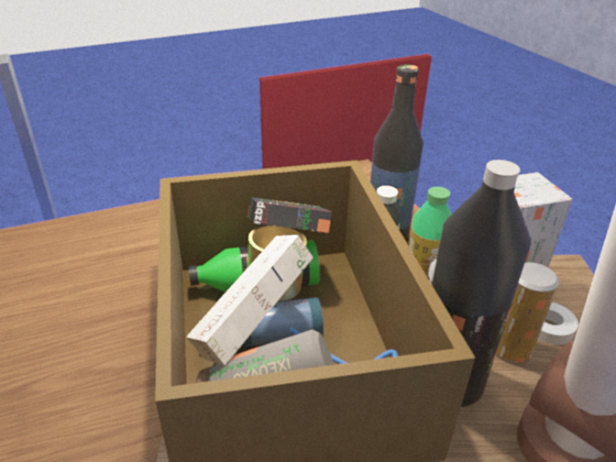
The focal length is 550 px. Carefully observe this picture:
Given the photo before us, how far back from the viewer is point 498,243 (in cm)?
55.3

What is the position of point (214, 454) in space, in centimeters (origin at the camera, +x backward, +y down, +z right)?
(-54.1, 22.3, -9.4)

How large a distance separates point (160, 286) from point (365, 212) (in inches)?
12.61

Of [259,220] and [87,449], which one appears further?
[259,220]

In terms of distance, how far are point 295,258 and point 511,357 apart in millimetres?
321

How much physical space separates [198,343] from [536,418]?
391 mm

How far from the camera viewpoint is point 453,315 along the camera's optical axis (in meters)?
0.612

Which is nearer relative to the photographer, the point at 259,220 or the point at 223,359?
the point at 223,359

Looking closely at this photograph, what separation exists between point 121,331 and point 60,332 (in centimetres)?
8.8

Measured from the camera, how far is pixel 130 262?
903 mm

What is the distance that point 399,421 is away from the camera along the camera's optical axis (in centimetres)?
56.9

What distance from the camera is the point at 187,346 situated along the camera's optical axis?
2.469 ft

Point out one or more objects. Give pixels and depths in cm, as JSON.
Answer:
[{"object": "box", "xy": [289, 214], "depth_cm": 74.6}, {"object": "can", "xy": [528, 313], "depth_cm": 69.6}, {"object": "bottle", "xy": [400, 148], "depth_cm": 83.9}]

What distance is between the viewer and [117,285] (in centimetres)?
85.6

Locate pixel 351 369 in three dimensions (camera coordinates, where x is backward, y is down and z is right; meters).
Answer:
(-0.515, 0.130, 0.040)

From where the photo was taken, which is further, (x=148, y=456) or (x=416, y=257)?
(x=416, y=257)

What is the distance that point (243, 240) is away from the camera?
0.875m

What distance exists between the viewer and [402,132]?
834mm
